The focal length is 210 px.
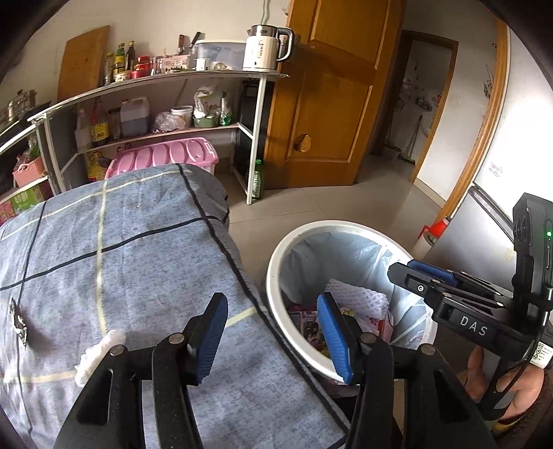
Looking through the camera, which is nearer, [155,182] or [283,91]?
[155,182]

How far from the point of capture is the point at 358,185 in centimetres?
162.1

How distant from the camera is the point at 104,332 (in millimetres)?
144

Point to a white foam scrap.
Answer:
(99, 356)

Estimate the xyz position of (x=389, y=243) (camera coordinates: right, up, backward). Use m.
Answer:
(0.186, -0.003, -0.308)

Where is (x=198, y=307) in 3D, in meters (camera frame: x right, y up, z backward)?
(-0.074, -0.065, -0.193)

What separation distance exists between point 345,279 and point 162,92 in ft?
4.252

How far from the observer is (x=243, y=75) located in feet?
2.427

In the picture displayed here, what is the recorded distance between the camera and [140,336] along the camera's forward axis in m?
0.154

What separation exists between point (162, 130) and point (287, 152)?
73.4 cm

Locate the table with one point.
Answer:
[121, 249]

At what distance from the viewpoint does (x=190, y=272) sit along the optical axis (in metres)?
0.213

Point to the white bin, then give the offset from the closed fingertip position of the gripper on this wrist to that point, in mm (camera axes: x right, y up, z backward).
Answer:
(277,276), offset (3, -4, -99)

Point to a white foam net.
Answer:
(356, 297)

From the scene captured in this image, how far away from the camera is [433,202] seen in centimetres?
181.6

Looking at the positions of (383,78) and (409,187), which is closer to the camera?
(383,78)

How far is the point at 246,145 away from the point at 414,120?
120.59 inches

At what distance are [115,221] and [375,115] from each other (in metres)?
1.558

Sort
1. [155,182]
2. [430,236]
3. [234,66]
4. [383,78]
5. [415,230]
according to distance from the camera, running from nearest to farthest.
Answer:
[155,182] < [234,66] < [430,236] < [383,78] < [415,230]

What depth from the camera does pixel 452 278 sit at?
146 mm

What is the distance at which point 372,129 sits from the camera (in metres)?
1.255
